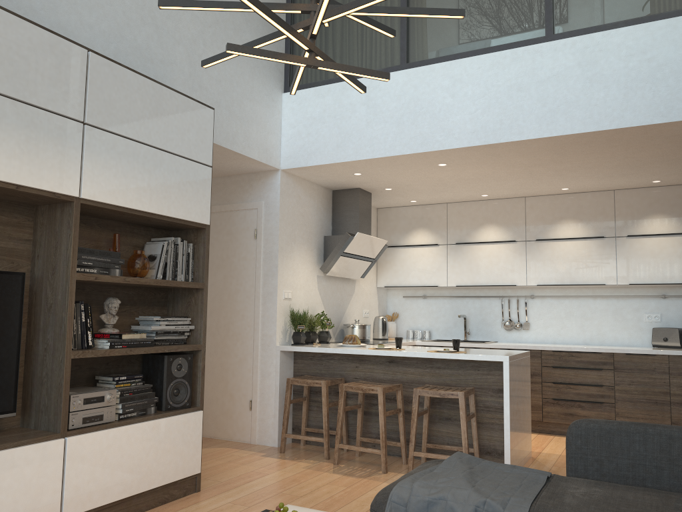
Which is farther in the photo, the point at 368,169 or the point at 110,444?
the point at 368,169

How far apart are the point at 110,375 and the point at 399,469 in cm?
218

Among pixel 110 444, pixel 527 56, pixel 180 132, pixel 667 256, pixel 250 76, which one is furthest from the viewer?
pixel 667 256

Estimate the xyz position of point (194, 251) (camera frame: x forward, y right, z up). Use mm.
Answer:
(3897, -969, 29)

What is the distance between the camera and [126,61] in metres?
3.74

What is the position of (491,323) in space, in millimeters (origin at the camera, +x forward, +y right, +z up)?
(6638, 1688, -760)

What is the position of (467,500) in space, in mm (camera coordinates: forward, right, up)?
(2288, 489, -945)

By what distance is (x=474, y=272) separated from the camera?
6460 millimetres

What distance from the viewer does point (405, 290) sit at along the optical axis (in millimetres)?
7156

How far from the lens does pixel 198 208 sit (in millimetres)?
3780

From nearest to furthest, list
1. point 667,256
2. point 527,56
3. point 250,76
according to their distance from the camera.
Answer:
point 527,56, point 250,76, point 667,256

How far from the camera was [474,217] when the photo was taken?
257 inches

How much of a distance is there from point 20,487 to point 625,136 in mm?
4203

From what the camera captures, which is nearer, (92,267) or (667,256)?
(92,267)

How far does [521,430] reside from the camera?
4.46 metres

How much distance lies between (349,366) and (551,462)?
175 centimetres

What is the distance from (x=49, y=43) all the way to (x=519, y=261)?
191 inches

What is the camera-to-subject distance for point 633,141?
428 centimetres

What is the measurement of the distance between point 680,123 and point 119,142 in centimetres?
350

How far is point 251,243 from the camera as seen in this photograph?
533cm

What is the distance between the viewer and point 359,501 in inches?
141

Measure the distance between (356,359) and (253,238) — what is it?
1426mm

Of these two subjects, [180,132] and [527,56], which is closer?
[180,132]
